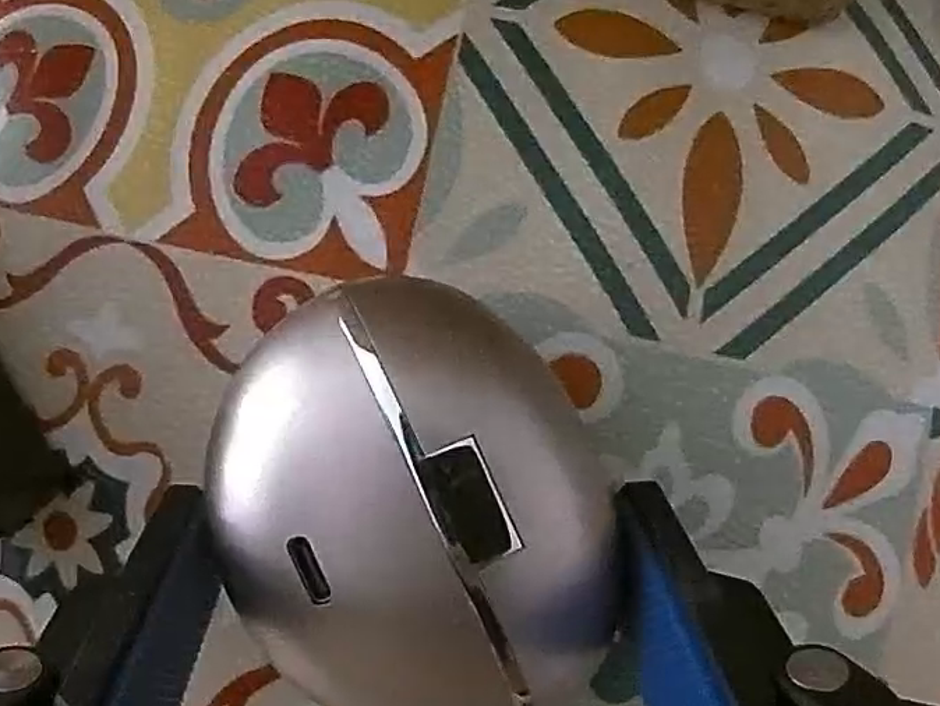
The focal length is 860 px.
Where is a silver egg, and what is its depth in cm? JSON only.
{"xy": [409, 493], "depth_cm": 9.7}
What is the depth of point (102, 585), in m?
0.09
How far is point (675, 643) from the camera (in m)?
0.09
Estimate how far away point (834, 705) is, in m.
0.07
